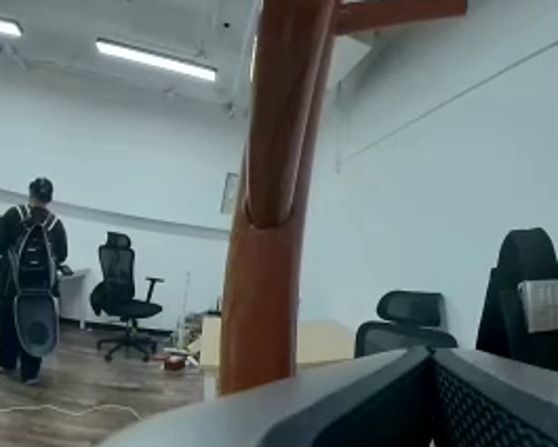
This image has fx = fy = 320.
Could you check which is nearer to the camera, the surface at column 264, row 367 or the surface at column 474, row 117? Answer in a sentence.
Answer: For the surface at column 264, row 367 versus the surface at column 474, row 117, closer to the camera is the surface at column 264, row 367.
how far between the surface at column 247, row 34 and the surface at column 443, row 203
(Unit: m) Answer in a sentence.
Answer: The vector from the surface at column 247, row 34 to the surface at column 443, row 203 has a length of 2.3 meters.
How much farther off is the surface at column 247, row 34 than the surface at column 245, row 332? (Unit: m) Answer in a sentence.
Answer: The distance from the camera to the surface at column 247, row 34 exceeds that to the surface at column 245, row 332 by 2.5 meters.
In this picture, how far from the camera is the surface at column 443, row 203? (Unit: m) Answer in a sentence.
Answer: In this image, the depth of the surface at column 443, row 203 is roughly 1.4 meters.
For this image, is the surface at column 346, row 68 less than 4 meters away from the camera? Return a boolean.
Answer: True
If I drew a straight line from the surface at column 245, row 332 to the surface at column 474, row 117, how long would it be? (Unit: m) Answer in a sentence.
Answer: Taking depth into account, the surface at column 245, row 332 and the surface at column 474, row 117 are 1.5 meters apart.
